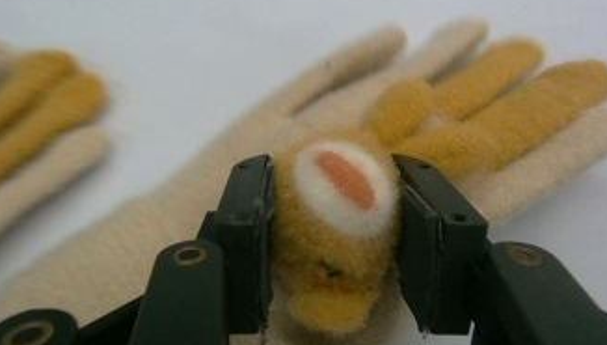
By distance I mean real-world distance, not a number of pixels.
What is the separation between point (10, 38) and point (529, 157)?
0.693ft

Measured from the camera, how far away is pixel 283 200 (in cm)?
8.6

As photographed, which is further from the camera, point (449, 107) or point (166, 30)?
point (166, 30)

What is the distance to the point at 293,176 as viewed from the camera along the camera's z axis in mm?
87

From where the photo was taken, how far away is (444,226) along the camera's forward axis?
7.1 cm

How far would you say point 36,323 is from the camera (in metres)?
0.056

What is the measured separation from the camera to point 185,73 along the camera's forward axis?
0.561ft

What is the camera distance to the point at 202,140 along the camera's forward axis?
155 mm

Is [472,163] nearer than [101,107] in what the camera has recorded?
Yes

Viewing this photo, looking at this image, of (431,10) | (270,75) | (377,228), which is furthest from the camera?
(431,10)

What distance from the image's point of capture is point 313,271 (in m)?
0.083

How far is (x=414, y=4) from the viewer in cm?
20.0

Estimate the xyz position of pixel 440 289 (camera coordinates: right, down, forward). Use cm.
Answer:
(2.5, 2.1, 7.3)

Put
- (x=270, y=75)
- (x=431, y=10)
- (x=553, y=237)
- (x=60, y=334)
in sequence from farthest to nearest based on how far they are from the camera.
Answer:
1. (x=431, y=10)
2. (x=270, y=75)
3. (x=553, y=237)
4. (x=60, y=334)

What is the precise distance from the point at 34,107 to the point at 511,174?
172 mm

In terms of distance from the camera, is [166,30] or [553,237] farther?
[166,30]

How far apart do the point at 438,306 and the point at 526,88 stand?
0.273 feet

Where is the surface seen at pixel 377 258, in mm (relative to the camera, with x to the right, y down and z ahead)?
(15, 17, 82)

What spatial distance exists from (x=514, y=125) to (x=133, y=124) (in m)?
0.133

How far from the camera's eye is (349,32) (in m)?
0.188

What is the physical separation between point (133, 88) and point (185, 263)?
123mm

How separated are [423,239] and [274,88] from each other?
111mm

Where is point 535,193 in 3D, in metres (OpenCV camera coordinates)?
(0.058, 0.005, 0.102)
